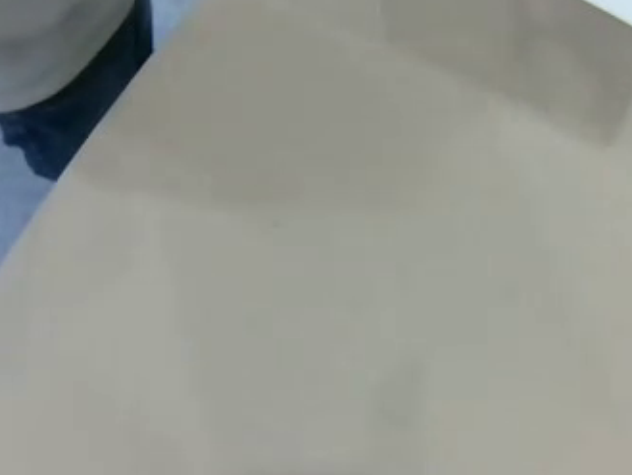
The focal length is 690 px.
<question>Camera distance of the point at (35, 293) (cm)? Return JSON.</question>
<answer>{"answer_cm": 51.8}</answer>
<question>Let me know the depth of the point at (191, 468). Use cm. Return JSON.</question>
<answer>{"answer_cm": 46.6}</answer>
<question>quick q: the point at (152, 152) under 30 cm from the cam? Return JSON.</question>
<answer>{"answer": false}</answer>
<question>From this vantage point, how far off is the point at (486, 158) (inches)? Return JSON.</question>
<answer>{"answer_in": 22.1}</answer>
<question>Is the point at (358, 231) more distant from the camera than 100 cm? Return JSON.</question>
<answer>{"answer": false}</answer>
